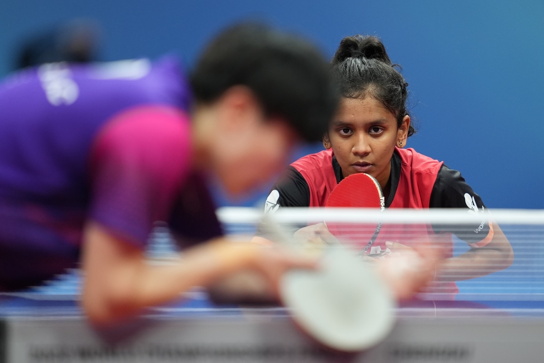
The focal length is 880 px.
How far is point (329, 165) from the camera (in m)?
2.032
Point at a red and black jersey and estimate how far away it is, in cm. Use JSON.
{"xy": [403, 193], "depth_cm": 194.5}
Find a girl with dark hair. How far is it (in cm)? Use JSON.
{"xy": [388, 163], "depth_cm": 195.0}
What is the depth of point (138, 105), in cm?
119.4
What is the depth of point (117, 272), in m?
1.163
